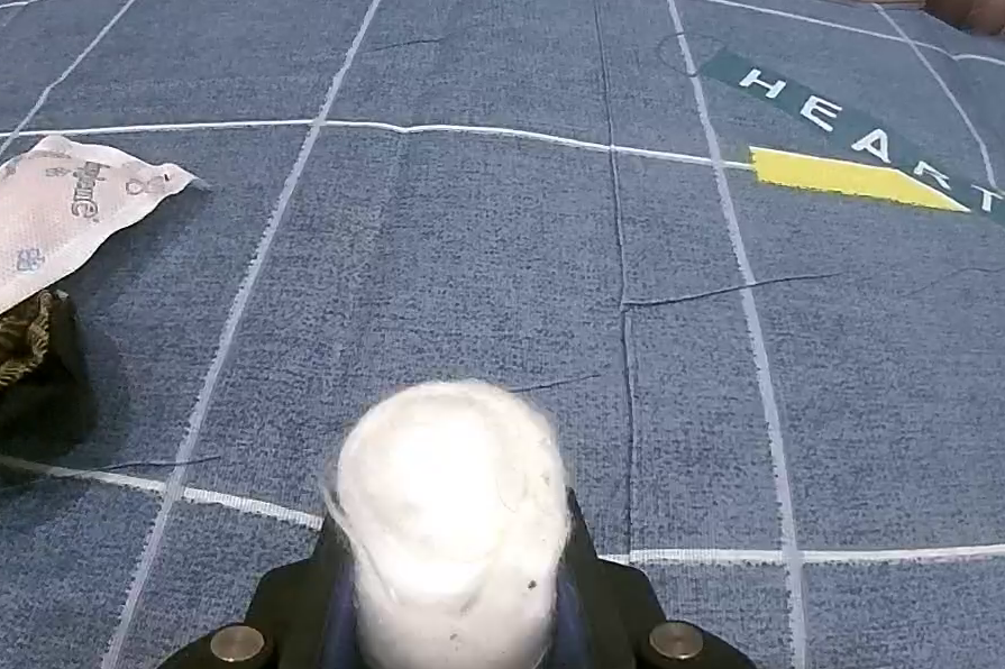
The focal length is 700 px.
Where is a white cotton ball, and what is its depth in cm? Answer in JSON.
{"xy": [447, 495], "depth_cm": 9.7}
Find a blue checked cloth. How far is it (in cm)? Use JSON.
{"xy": [908, 353], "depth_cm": 14.3}
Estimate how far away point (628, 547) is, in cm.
11.8
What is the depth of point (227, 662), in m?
0.07
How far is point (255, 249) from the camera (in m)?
0.17
